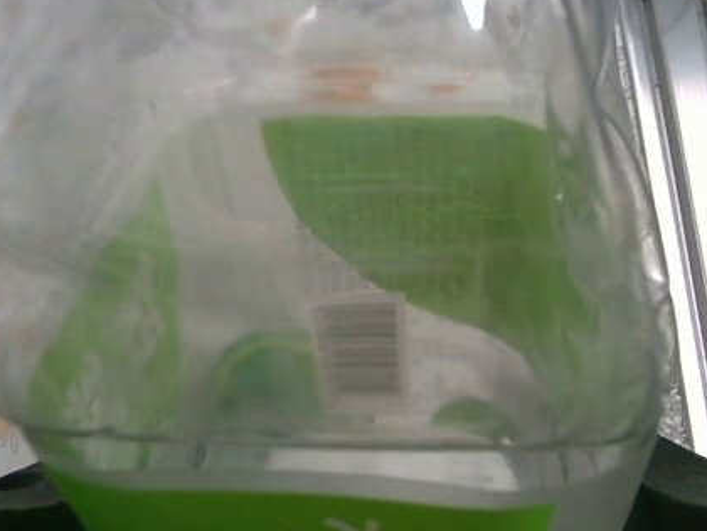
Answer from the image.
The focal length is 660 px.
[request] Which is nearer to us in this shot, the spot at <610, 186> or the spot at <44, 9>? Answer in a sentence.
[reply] The spot at <610, 186> sits closer.
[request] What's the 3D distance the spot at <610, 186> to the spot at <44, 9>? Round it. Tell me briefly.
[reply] Looks like 32 cm.
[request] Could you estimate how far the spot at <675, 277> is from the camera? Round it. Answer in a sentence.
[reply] Its depth is about 31 cm.
